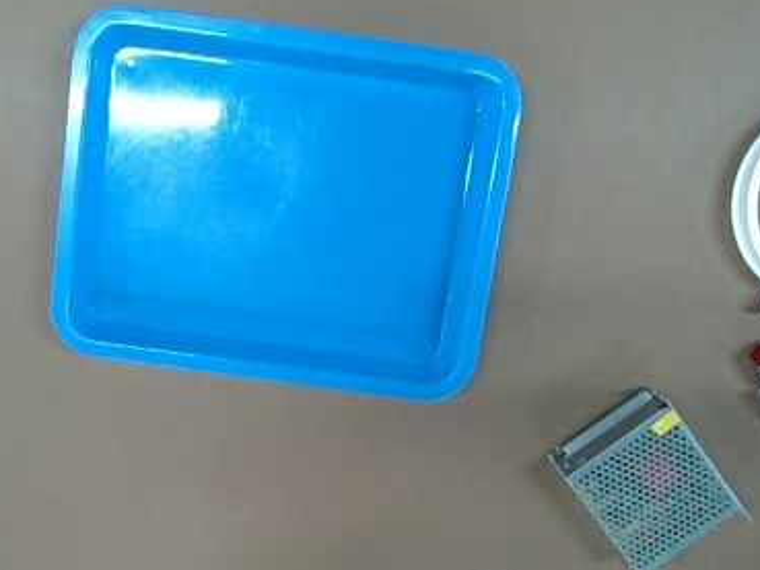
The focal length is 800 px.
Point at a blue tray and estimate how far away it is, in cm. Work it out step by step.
Location: (283, 194)
Edges: (64, 174), (498, 233)
Apparent size = sqrt((498 - 64)^2 + (233 - 174)^2) = 438 px
Real size: about 33.2 cm
Distance = focal length * real size / apparent size = 800 * 33.2 / 438 = 60.6 cm
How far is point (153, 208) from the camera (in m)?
0.633
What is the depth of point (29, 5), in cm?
60.8
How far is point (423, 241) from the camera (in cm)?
63.6
